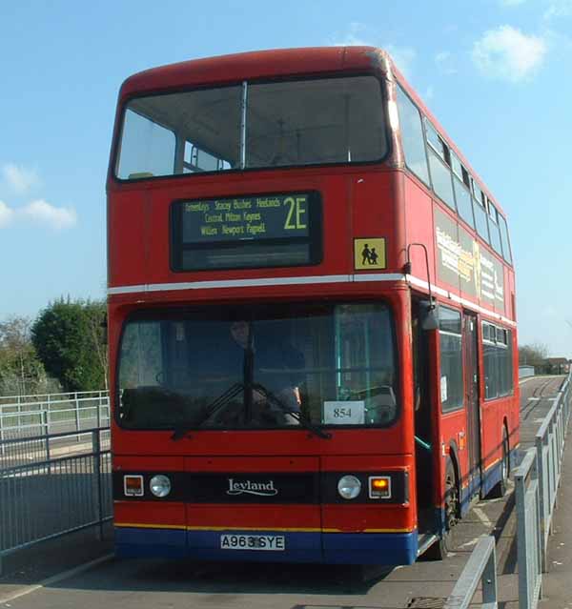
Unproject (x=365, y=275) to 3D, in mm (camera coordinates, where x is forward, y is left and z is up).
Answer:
(8680, -667, 240)

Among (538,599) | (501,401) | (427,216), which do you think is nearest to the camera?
(538,599)

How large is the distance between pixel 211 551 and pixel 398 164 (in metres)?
3.67

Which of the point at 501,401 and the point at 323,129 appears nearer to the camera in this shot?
the point at 323,129

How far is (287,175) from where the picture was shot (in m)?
8.87

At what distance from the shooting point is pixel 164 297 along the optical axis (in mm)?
9078

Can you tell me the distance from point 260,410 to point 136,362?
1240 millimetres

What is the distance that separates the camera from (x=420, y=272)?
9328 mm

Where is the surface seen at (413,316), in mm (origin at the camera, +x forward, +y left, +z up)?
(9805, -1205, -117)

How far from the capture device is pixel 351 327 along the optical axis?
8.76 metres

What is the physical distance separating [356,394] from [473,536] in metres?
4.26

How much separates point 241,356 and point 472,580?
481 centimetres

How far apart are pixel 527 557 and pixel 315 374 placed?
2433 mm

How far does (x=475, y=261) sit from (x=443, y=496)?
440 centimetres

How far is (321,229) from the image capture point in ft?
28.9

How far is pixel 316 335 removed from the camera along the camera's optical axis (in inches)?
347

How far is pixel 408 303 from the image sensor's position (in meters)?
8.75

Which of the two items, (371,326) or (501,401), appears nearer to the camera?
(371,326)

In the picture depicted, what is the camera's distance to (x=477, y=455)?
12773 mm

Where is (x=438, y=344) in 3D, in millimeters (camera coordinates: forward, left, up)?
(10109, -1485, -391)

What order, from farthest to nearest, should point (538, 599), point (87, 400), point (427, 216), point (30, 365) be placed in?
point (30, 365)
point (87, 400)
point (427, 216)
point (538, 599)

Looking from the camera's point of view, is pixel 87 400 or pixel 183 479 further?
pixel 87 400

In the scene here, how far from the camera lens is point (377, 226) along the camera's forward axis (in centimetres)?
875
